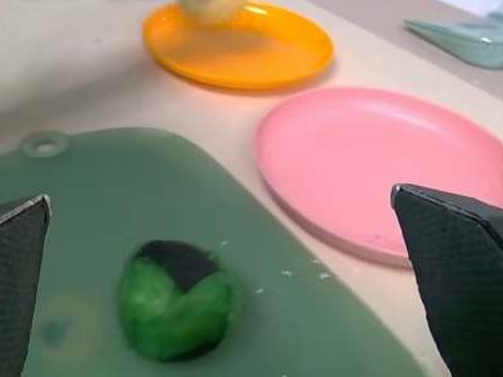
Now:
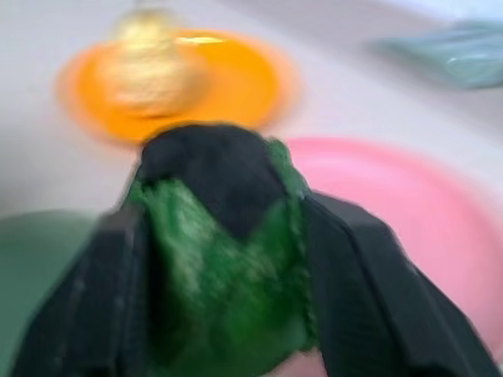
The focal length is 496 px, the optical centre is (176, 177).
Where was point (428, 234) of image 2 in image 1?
[459, 165]
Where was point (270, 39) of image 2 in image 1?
[319, 15]
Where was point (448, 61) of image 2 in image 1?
[480, 41]
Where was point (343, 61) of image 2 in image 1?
[386, 37]
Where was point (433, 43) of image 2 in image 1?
[468, 26]
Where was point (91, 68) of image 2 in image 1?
[165, 24]
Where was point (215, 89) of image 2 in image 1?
[274, 49]
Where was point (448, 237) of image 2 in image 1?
[476, 168]
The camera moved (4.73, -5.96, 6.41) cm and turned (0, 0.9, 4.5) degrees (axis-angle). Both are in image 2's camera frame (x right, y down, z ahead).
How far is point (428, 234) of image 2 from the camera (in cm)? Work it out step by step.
In image 1: (459, 165)
Lens distortion: small
Without the rotation = (459, 165) rotated by (0, -0.9, -4.5) degrees = (447, 143)
Shift in y = 143 - 234 = -91 px
Pixels from centre = 143 - 177 = -34 px
Depth = (focal length · move down - pixels from centre · move ahead) / shift = (496 · (-5.96) - (-34) · 6.41) / (-91) = (-2956.16 - (-217.94)) / (-91) = -2738.22 / (-91) = 30.1 cm
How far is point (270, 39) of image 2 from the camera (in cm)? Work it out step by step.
In image 1: (319, 15)
Lens distortion: small
Without the rotation = (319, 15) rotated by (0, -0.9, -4.5) degrees = (298, 5)
Shift in y = 5 - 39 = -34 px
Pixels from centre = 5 - 177 = -172 px
Depth = (focal length · move down - pixels from centre · move ahead) / shift = (496 · (-5.96) - (-172) · 6.41) / (-34) = (-2956.16 - (-1102.52)) / (-34) = -1853.64 / (-34) = 54.5 cm
